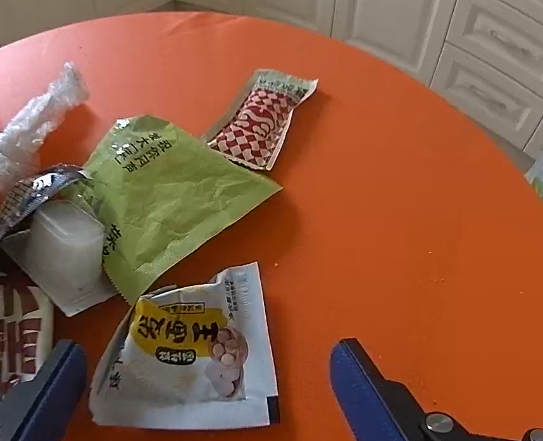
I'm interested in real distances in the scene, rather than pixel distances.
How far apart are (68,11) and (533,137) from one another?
1810 millimetres

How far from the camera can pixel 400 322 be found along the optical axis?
146 mm

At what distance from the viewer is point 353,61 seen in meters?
0.245

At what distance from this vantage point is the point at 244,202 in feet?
0.527

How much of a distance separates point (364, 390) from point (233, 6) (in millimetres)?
1788

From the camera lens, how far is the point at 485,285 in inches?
6.24

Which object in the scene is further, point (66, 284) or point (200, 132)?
point (200, 132)

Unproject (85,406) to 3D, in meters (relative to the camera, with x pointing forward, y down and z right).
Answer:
(0.117, 0.067, -0.065)

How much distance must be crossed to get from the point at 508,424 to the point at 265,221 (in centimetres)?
13.9

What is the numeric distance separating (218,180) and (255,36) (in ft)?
0.490

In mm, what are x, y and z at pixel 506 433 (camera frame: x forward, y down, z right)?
(121, 83, 101)

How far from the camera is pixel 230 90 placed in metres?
0.218

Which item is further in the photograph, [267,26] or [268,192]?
[267,26]

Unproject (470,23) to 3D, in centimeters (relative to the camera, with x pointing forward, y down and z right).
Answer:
(103.3, -63.2, 67.2)

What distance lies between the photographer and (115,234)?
0.142 meters

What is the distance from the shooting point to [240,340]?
0.130 meters

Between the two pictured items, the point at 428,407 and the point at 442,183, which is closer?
the point at 428,407

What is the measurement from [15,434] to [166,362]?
0.211ft

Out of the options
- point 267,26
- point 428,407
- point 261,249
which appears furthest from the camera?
point 267,26

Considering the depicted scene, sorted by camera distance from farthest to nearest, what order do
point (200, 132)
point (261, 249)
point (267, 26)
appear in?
point (267, 26)
point (200, 132)
point (261, 249)

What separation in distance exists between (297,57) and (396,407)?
22.2 centimetres

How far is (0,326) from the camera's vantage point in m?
0.113

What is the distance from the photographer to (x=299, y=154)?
191 mm
